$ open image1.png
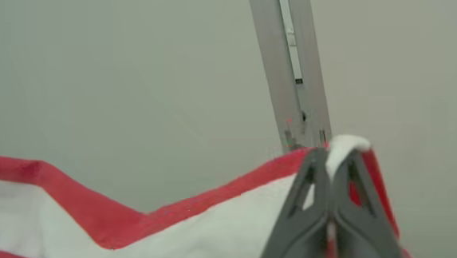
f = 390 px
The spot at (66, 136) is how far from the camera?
790 millimetres.
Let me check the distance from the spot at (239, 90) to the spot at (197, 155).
144 millimetres.
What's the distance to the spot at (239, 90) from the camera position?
590 millimetres.
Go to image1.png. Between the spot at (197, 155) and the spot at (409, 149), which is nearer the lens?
The spot at (409, 149).
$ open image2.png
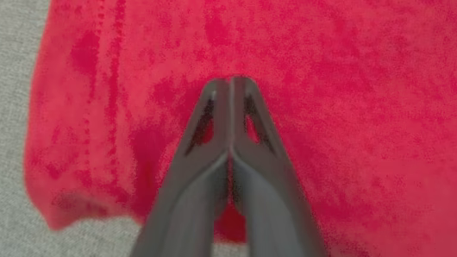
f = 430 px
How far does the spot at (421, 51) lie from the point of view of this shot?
113 millimetres.
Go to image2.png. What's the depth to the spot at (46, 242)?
182 millimetres.
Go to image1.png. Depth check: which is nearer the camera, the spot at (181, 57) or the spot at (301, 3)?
The spot at (301, 3).
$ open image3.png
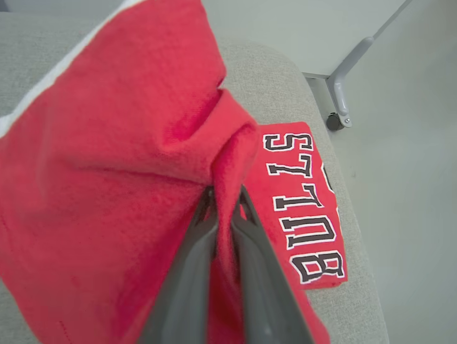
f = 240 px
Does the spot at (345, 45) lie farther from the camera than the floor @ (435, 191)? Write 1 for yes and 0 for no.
0
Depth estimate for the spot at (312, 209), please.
225 millimetres.
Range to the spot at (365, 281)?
254 millimetres.
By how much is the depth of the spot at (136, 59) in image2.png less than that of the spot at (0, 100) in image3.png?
59 millimetres.
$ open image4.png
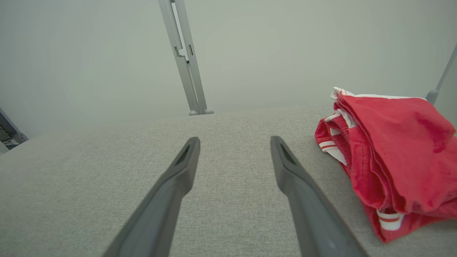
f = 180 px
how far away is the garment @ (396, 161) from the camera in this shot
162 millimetres.
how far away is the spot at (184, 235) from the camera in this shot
200 millimetres.
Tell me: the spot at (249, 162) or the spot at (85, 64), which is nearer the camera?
The spot at (249, 162).
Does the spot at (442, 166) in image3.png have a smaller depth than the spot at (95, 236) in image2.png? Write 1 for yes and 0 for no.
0
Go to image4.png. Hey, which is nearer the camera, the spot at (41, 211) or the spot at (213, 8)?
The spot at (41, 211).
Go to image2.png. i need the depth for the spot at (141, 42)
132 millimetres.
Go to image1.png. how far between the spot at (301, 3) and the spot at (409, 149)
245 millimetres.
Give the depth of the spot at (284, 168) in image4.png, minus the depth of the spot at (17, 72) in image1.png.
-701 millimetres.
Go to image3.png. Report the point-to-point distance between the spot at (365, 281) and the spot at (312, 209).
108 millimetres.
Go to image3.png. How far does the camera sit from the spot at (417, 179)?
921 millimetres.
